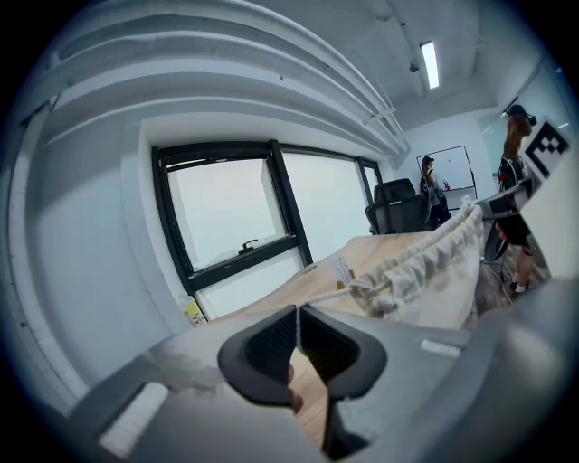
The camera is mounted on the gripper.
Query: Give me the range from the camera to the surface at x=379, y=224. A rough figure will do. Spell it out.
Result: one hundred nine centimetres
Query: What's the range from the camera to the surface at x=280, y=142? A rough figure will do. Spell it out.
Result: one hundred twelve centimetres
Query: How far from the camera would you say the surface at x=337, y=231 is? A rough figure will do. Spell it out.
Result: one hundred fifty-five centimetres
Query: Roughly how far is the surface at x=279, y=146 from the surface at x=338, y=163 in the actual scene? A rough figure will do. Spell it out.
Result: one hundred four centimetres
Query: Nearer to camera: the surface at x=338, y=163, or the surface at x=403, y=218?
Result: the surface at x=403, y=218
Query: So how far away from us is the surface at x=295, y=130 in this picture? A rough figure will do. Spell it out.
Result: ninety-seven centimetres
